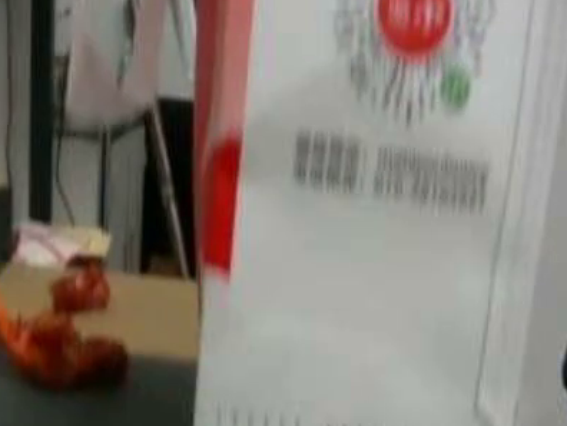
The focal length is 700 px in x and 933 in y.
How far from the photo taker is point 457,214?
0.666 feet

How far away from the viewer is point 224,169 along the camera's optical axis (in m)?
0.201

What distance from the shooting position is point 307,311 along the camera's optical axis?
20.3 cm

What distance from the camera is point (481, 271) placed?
0.204 m

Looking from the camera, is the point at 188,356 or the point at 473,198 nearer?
the point at 473,198

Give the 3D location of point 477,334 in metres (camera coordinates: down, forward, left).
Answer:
(0.027, 0.205, -0.055)

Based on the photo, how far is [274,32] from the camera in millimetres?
199

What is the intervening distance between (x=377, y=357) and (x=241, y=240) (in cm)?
4.7

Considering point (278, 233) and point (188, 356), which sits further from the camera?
point (188, 356)

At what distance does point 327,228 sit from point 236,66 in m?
0.043

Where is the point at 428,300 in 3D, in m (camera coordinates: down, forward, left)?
(0.019, 0.204, -0.041)

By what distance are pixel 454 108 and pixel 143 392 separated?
0.357 metres

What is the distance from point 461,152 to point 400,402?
0.056 meters

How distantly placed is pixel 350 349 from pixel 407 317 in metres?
0.018

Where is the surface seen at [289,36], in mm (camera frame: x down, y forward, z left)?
(-36, 199, -1)

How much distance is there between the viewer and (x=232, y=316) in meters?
0.203

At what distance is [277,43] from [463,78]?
52 mm

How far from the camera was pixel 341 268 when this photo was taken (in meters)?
0.203

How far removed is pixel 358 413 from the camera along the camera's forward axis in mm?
205

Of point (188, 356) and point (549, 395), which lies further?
point (188, 356)

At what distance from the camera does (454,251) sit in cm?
20.3
